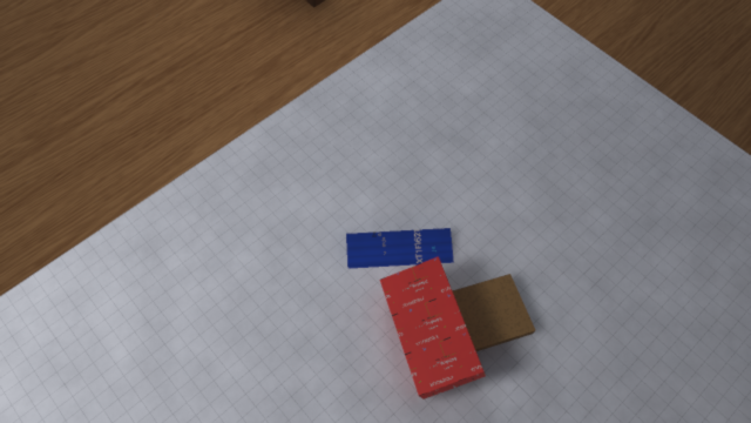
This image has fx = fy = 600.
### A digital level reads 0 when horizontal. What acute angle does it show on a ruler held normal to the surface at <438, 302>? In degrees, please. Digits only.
75

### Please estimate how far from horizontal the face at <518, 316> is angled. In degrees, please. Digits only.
0

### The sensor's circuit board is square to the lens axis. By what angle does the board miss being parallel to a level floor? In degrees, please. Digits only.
28

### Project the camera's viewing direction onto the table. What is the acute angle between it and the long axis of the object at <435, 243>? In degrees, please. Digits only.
85

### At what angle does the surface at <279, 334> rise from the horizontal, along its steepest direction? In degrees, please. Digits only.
0

